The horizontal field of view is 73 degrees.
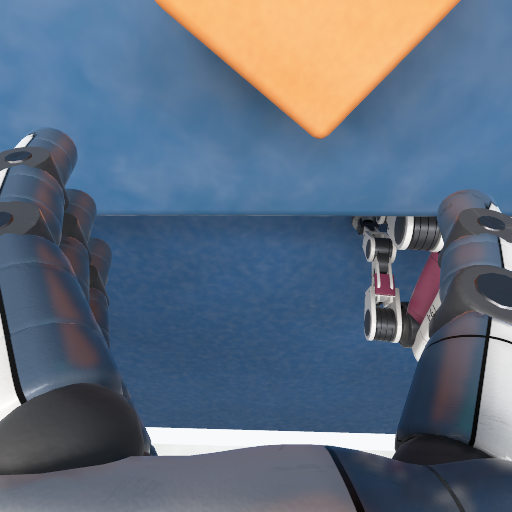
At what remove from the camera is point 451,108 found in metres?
0.277

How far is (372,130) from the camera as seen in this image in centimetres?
29.2

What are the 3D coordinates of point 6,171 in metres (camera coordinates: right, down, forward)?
(-0.064, -0.022, 0.088)

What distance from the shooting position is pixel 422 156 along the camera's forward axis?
30.6cm

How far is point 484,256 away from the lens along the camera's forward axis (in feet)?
0.319

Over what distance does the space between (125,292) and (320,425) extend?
186.5 cm

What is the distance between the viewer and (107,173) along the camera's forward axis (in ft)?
1.081

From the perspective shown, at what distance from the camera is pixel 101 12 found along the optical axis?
0.791 feet

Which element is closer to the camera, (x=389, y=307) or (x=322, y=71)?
(x=322, y=71)

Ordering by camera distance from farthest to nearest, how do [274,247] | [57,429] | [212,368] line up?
[212,368] → [274,247] → [57,429]

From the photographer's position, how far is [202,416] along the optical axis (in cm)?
257.2

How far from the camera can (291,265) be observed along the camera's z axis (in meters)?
1.447

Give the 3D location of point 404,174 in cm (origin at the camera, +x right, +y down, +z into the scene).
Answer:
(13.8, -7.6, 31.9)

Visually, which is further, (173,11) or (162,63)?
(162,63)

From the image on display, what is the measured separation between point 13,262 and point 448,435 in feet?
0.271

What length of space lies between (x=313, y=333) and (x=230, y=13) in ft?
5.666

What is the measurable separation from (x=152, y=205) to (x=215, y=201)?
0.216 feet

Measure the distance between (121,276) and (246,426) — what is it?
176.6 centimetres

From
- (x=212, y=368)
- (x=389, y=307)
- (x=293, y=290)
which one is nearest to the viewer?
(x=389, y=307)

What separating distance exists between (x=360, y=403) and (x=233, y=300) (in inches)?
52.68

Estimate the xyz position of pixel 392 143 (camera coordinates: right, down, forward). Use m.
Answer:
(0.119, -0.098, 0.299)

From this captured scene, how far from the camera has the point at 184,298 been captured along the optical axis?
1.622 m

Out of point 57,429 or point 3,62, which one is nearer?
point 57,429
